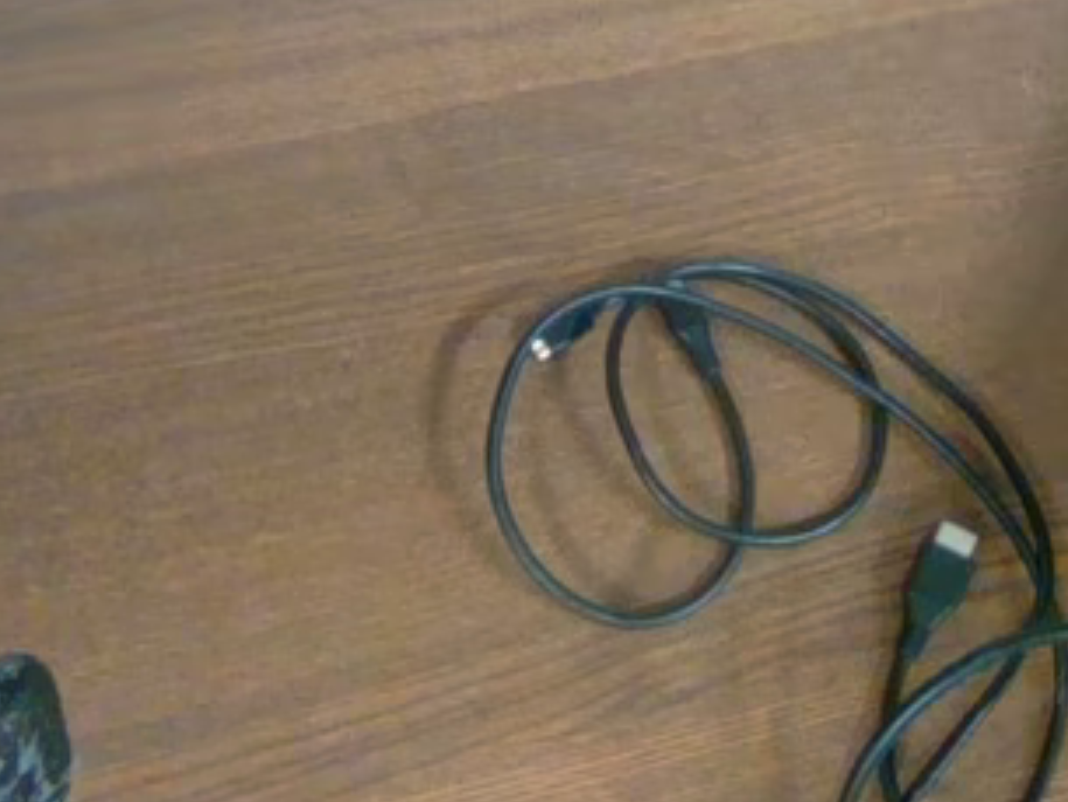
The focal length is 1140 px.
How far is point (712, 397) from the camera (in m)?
0.46
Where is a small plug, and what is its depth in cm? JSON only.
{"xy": [936, 586], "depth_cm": 42.1}
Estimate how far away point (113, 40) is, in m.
0.53
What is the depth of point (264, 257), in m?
0.48
